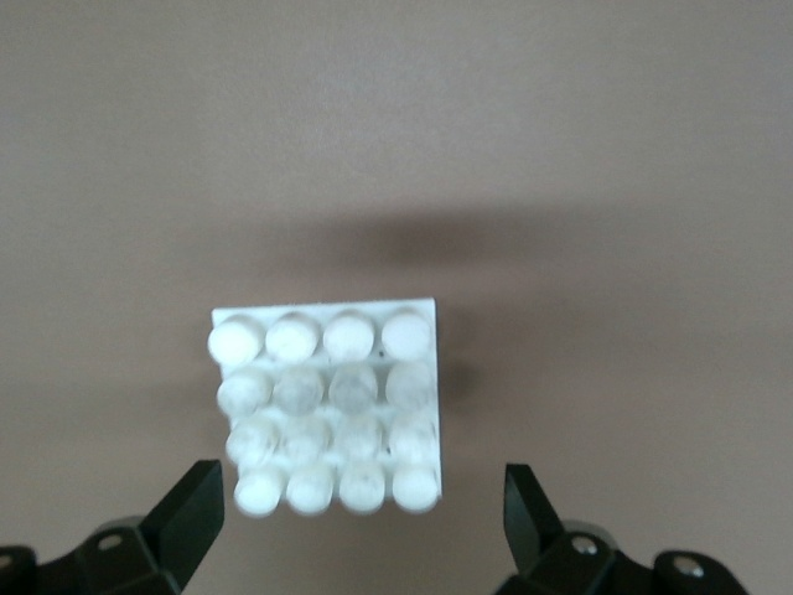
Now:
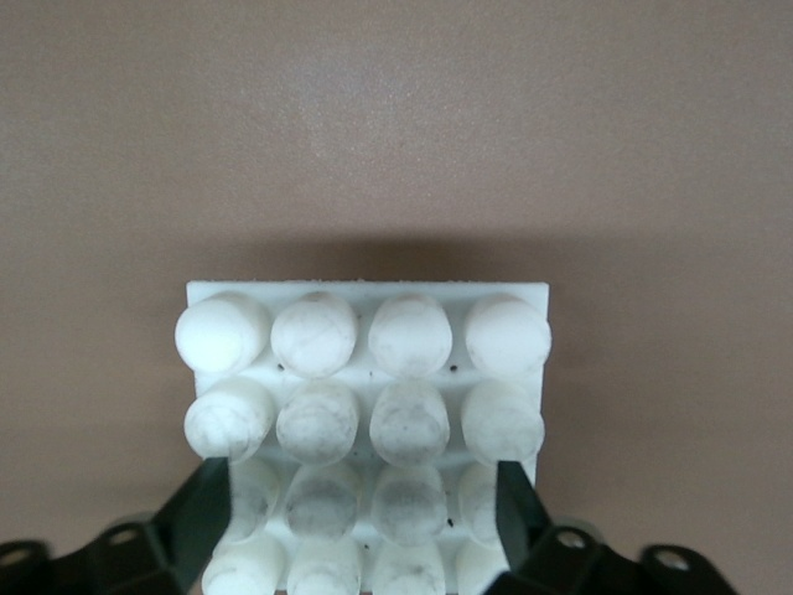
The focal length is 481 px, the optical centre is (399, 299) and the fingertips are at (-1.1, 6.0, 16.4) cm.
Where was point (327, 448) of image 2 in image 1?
[303, 406]
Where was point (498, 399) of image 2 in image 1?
[404, 372]
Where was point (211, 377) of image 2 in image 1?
[231, 367]
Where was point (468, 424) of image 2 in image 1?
[388, 388]
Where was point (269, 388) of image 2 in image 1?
[267, 372]
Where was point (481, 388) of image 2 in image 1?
[396, 366]
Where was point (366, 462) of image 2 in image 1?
[330, 415]
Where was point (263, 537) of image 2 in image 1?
[270, 464]
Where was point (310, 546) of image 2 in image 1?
[299, 466]
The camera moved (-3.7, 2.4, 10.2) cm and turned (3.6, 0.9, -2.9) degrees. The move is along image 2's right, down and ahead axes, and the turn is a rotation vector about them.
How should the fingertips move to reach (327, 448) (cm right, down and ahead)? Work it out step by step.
Same point in image 1: (303, 406)
Lens distortion: small
Corrected for the turn = (303, 406) rotated by (-3.6, -0.9, 2.9) degrees = (287, 433)
Shift in x = 287 - 327 = -40 px
Pixels from centre = 287 - 399 = -112 px
Depth = (focal length · move right - pixels from centre · move ahead) / shift = (481 · (-3.7) - (-112) · 10.2) / (-40) = (-1779.7 - (-1142.4)) / (-40) = -637.3 / (-40) = 15.9 cm
Right of the camera = (x - centre x) · depth / focal length = (327 - 399) · 15.9 / 481 = -2.4 cm
Down from the camera = (y - centre y) · depth / focal length = (448 - 299) · 15.9 / 481 = 4.9 cm
From the fingertips = (right, down, depth) - fingertips = (-2.4, 4.9, 15.9) - (-1.1, 6.0, 16.4) = (-1.3, -1.1, -0.5) cm
Between the fingers? maybe
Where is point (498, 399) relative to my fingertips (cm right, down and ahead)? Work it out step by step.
Same point in image 1: (404, 372)
Lens distortion: small
Corrected for the turn = (404, 372) rotated by (-3.6, -0.9, 2.9) degrees = (392, 403)
Shift in x = 392 - 498 = -106 px
Pixels from centre = 392 - 399 = -7 px
Depth = (focal length · move right - pixels from centre · move ahead) / shift = (481 · (-3.7) - (-7) · 10.2) / (-106) = (-1779.7 - (-71.4)) / (-106) = -1708.3 / (-106) = 16.1 cm
Right of the camera = (x - centre x) · depth / focal length = (498 - 399) · 16.1 / 481 = 3.3 cm
Down from the camera = (y - centre y) · depth / focal length = (399 - 299) · 16.1 / 481 = 3.3 cm
From the fingertips = (right, down, depth) - fingertips = (3.3, 3.3, 16.1) - (-1.1, 6.0, 16.4) = (4.4, -2.7, -0.3) cm
Between the fingers? no
